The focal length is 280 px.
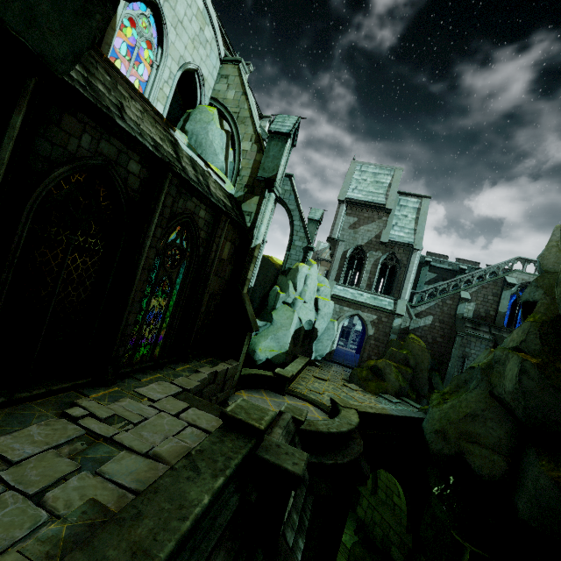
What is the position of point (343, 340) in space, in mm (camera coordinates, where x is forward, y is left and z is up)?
(50281, -11235, -10763)

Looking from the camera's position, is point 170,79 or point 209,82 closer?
point 170,79

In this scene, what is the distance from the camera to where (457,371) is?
2470 cm

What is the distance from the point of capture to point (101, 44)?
8.31 meters

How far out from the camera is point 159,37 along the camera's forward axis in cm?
1077

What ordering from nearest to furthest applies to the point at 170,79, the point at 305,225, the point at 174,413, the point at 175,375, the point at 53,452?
1. the point at 53,452
2. the point at 174,413
3. the point at 175,375
4. the point at 170,79
5. the point at 305,225

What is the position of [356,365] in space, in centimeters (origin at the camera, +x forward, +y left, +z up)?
(2781, -752, -847)

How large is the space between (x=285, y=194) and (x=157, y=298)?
1782 cm

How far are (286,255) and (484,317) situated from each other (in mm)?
18937

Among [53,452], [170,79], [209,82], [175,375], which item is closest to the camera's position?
[53,452]

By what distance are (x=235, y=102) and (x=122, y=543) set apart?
1576 centimetres

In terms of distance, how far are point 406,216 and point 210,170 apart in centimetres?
2358

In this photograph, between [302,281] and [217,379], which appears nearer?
[217,379]

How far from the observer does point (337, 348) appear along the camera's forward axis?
3656cm

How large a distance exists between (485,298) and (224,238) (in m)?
25.7

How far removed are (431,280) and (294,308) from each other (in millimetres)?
16484

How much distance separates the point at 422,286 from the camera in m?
29.2

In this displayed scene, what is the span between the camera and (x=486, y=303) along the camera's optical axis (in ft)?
84.1

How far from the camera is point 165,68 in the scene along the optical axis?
36.5ft

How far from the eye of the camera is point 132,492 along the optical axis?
4074 millimetres

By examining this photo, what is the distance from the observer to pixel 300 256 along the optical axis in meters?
24.0

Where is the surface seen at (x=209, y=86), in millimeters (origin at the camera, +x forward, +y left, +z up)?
(13922, 3502, 9637)

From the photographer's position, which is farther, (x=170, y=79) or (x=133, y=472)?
(x=170, y=79)
